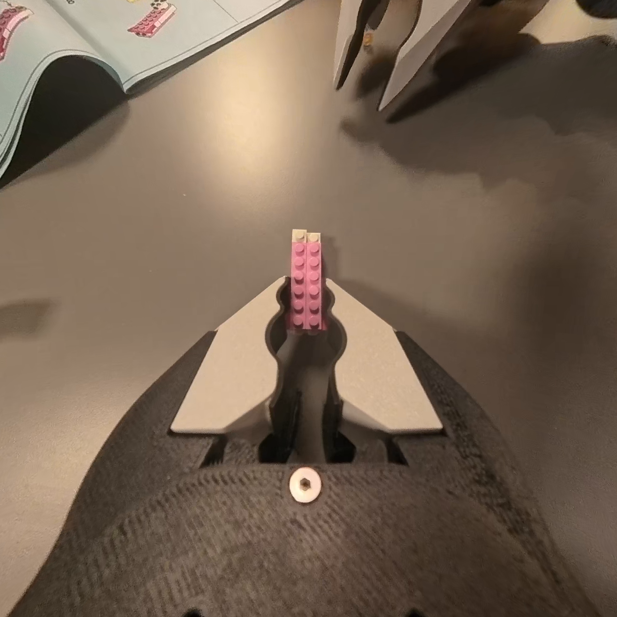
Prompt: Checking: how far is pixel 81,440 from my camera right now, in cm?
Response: 13.1

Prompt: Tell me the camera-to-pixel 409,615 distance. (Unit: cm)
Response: 3.8

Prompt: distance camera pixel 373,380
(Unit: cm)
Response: 7.7

